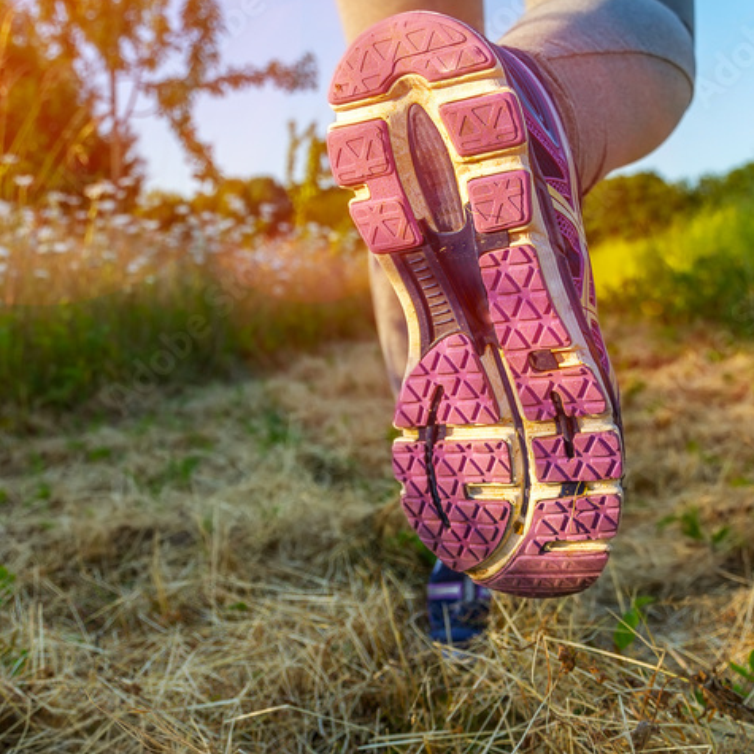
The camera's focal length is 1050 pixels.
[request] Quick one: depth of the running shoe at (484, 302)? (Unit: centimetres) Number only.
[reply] 54.8
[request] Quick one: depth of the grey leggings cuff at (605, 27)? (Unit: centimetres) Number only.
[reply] 57.5
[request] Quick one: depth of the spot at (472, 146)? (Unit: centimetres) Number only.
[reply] 50.5
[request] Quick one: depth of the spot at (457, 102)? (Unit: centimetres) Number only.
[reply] 50.4
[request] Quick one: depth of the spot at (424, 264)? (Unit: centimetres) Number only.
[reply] 53.5
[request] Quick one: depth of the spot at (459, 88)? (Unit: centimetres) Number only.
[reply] 50.4
